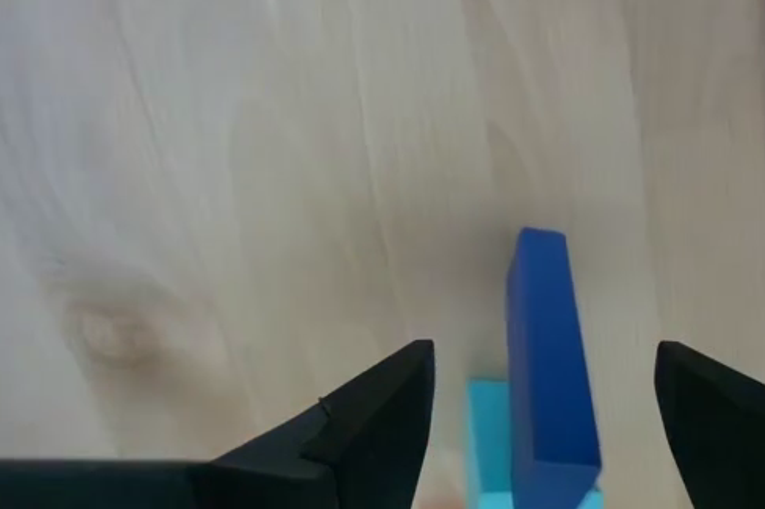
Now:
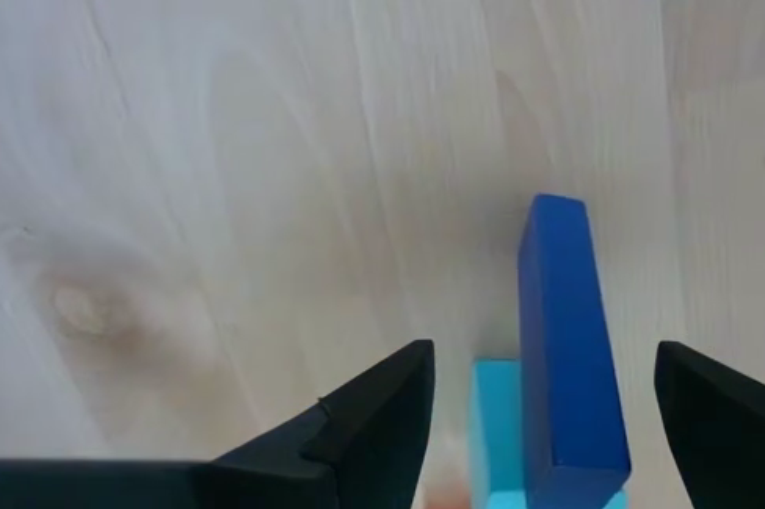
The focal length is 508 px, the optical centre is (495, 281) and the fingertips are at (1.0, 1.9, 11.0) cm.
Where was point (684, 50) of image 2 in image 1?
[649, 99]
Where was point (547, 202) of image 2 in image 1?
[531, 235]
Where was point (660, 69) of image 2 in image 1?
[629, 116]
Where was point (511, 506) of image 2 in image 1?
[500, 506]
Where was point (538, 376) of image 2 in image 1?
[522, 388]
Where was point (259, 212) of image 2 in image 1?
[271, 245]
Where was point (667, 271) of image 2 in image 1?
[641, 297]
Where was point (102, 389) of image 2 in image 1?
[121, 409]
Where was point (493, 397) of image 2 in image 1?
[484, 412]
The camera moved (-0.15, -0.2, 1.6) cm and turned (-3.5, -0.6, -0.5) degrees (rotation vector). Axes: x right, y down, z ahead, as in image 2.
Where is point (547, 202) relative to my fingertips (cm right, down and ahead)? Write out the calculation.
Same point in image 1: (531, 235)
Lens distortion: small
Without the rotation = (531, 235) rotated by (3.5, 0.6, 0.5) degrees = (537, 204)
Shift in x = 537 - 547 = -10 px
Pixels from centre = 537 - 495 = 42 px
Depth = (focal length * move right - pixels from centre * move ahead) / shift = (508 * (-0.15) - 42 * 1.6) / (-10) = (-76.2 - 67.2) / (-10) = -143.4 / (-10) = 14.3 cm
Right of the camera = (x - centre x) * depth / focal length = (547 - 495) * 14.3 / 508 = 1.5 cm
Down from the camera = (y - centre y) * depth / focal length = (202 - 281) * 14.3 / 508 = -2.2 cm
Offset = (right, down, depth) - fingertips = (1.5, -2.2, 14.3) - (1.0, 1.9, 11.0) = (0.5, -4.1, 3.3) cm
Would closing now pinch that exact spot? no
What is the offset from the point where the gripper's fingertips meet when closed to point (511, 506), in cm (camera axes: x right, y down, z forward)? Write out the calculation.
Same point in image 1: (500, 506)
Lens distortion: small
Without the rotation = (500, 506) rotated by (3.5, 0.6, 0.5) degrees = (503, 470)
Shift in y = 470 - 506 = -36 px
Pixels from centre = 470 - 281 = 189 px
Depth = (focal length * move down - pixels from centre * move ahead) / shift = (508 * (-0.2) - 189 * 1.6) / (-36) = (-101.6 - 302.4) / (-36) = -404 / (-36) = 11.2 cm
Right of the camera = (x - centre x) * depth / focal length = (511 - 495) * 11.2 / 508 = 0.4 cm
Down from the camera = (y - centre y) * depth / focal length = (506 - 281) * 11.2 / 508 = 5.0 cm
Offset = (right, down, depth) - fingertips = (0.4, 5.0, 11.2) - (1.0, 1.9, 11.0) = (-0.6, 3.1, 0.2) cm
Would closing now pinch that exact spot? no
